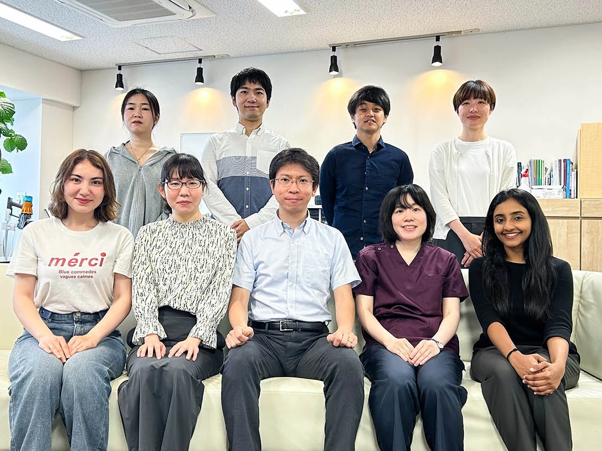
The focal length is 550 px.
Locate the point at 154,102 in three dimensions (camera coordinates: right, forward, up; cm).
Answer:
(-73, 273, 61)

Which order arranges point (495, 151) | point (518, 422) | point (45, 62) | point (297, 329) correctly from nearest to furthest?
point (518, 422), point (297, 329), point (495, 151), point (45, 62)

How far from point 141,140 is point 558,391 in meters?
2.12

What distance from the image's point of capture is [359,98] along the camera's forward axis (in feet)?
9.01

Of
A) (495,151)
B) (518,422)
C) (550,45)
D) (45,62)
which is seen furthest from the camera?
(45,62)

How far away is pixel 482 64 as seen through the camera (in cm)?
518

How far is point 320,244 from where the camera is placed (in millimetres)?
2203

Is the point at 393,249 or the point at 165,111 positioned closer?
the point at 393,249

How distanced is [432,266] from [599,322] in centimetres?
64

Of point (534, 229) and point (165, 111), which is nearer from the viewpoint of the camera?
point (534, 229)

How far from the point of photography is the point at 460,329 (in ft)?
7.54

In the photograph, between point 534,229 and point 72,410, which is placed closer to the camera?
point 72,410

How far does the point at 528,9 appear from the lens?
4551mm

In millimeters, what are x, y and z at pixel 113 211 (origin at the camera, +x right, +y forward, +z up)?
(-756, 2207, 57)

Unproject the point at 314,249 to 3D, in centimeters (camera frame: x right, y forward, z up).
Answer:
(5, 219, -9)

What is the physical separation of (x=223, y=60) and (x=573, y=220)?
384 centimetres

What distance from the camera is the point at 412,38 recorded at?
208 inches

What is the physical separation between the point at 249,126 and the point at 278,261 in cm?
97

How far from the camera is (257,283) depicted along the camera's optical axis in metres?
2.19

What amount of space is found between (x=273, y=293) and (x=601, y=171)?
3.47m

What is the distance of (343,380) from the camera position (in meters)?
1.80

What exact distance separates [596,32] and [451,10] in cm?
139

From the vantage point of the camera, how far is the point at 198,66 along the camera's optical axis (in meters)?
6.08
